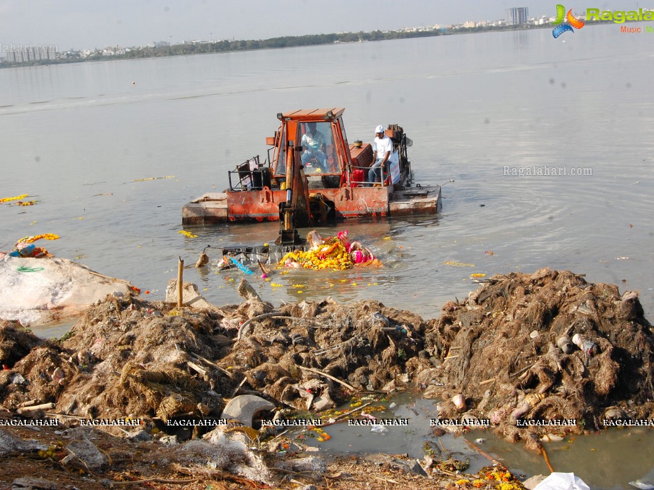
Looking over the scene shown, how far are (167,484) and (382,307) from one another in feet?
14.3

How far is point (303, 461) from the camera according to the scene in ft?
20.4

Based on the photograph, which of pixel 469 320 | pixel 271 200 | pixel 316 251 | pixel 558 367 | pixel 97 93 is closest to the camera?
pixel 558 367

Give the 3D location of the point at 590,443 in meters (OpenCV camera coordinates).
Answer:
(2.37, 1.78, 6.65)

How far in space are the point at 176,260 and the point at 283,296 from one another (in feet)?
10.8

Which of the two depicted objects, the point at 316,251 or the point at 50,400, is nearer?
the point at 50,400

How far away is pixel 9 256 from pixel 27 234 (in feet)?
17.1

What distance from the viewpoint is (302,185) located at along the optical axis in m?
14.3

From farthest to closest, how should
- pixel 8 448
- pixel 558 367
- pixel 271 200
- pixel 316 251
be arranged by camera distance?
1. pixel 271 200
2. pixel 316 251
3. pixel 558 367
4. pixel 8 448

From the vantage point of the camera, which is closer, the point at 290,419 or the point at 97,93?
the point at 290,419

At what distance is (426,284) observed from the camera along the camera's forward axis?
11526 mm

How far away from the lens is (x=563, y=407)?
6863 millimetres

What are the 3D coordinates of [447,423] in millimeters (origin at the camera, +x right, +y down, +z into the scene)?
(1166, 1730, 7160)

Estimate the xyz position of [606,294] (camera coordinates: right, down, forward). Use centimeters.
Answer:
(293, 52, 775)

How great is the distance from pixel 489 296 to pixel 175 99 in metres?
47.6

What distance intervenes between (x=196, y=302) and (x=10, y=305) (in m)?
2.99

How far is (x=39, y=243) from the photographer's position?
1572 centimetres

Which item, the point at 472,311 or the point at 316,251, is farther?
the point at 316,251

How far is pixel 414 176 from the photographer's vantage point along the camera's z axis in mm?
21350

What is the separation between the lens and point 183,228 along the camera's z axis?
16.3m

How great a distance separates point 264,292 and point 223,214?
4762mm

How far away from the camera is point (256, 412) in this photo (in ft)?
24.3

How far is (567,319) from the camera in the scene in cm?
758
